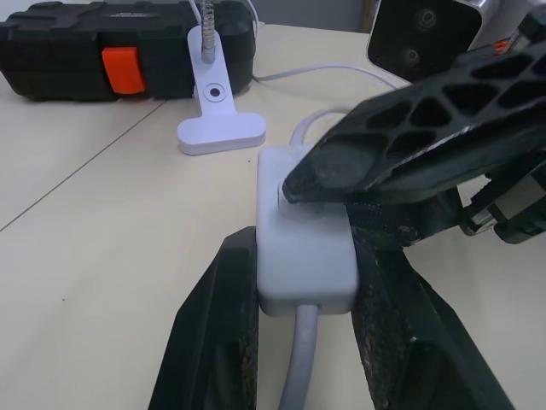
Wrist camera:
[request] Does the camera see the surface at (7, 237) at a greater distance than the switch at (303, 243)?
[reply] Yep.
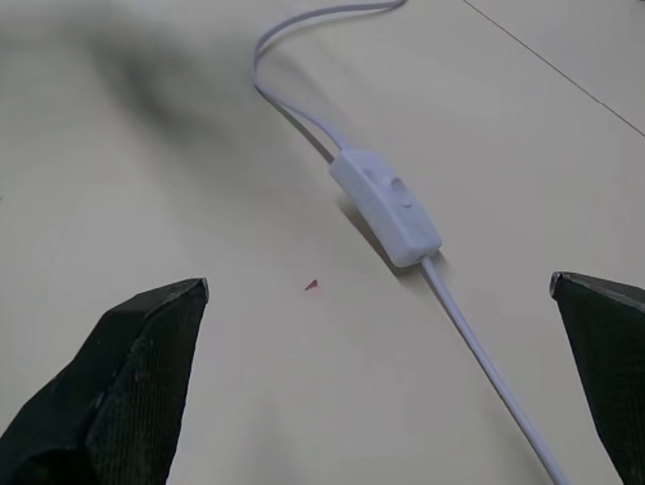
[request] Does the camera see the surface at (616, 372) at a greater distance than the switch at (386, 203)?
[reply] Nope.
